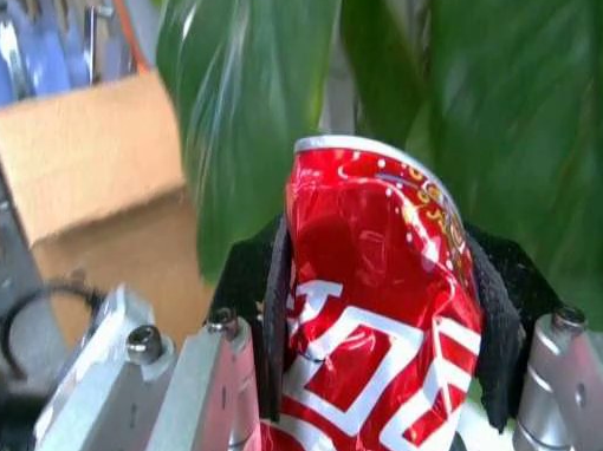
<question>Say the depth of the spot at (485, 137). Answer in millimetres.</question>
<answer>Estimated at 227 mm.</answer>
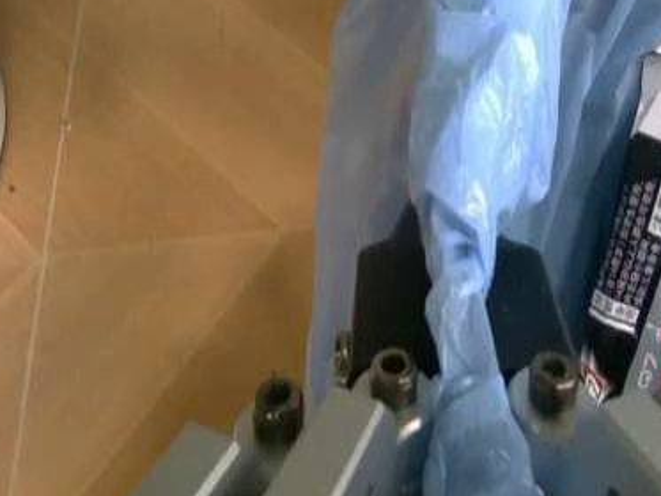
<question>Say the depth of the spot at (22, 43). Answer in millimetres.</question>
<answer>Estimated at 614 mm.</answer>
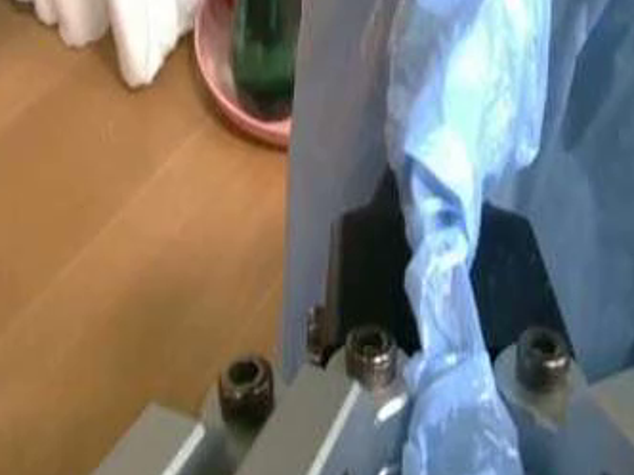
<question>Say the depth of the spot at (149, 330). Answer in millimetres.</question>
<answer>Estimated at 510 mm.</answer>
